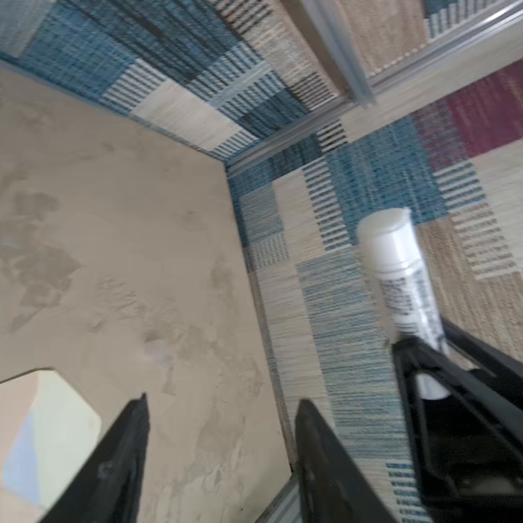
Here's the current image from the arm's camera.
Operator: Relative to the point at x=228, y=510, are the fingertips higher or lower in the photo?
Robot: Higher
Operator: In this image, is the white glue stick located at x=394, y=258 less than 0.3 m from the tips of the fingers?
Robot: Yes
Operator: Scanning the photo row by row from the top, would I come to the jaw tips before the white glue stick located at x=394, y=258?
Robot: No
